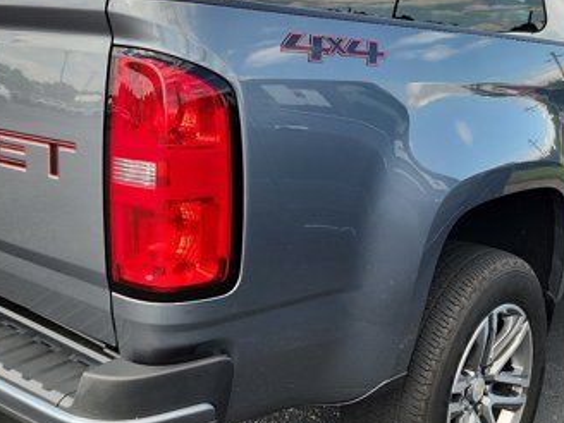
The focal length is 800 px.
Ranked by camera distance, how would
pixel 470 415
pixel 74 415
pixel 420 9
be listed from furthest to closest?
pixel 420 9
pixel 470 415
pixel 74 415

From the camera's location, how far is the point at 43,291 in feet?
6.22

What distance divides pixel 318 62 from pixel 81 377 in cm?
86

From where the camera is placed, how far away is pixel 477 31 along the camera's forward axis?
2.38 metres

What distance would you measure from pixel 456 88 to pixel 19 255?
1.23m

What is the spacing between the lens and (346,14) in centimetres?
193

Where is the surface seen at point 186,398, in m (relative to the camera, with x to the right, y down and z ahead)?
(-0.20, 0.39, 1.68)

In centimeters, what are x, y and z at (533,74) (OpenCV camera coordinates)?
(82, -44, 259)

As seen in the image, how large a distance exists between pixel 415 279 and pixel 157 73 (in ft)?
2.92

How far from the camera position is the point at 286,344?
6.13ft

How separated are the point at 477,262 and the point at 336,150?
79 cm

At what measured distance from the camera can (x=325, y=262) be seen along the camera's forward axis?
1.88 metres

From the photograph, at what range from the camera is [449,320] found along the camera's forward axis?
227 centimetres

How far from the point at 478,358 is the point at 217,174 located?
1.26 metres

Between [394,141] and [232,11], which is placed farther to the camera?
[394,141]

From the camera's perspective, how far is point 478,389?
2506 millimetres

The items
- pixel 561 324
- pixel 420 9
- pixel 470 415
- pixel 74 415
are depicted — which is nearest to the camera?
pixel 74 415

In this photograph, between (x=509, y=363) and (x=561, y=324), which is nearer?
(x=509, y=363)

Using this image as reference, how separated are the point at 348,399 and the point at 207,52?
98 centimetres

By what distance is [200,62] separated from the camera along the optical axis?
161 cm

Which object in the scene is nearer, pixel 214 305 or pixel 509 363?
pixel 214 305

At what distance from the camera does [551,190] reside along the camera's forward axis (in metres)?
2.79

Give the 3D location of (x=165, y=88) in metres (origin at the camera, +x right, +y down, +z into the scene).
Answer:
(-0.23, -0.24, 1.59)
